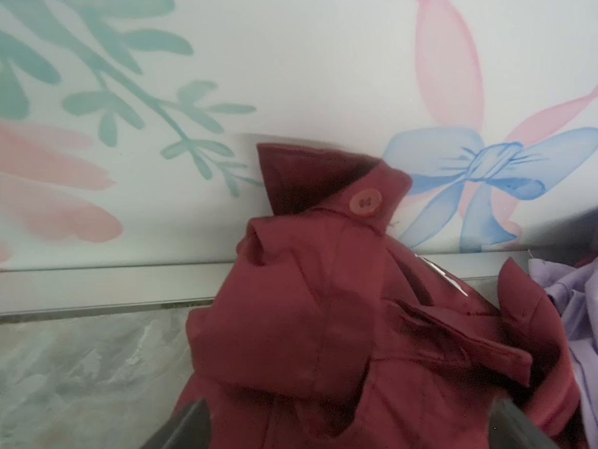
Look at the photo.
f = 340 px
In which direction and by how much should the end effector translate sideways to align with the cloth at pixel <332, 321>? Left by 0.4 centimetres.
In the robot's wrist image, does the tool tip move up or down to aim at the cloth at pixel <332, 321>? Up.
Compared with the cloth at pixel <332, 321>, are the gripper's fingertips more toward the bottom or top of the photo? Bottom.
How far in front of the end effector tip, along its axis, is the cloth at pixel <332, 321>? 2.2 centimetres.
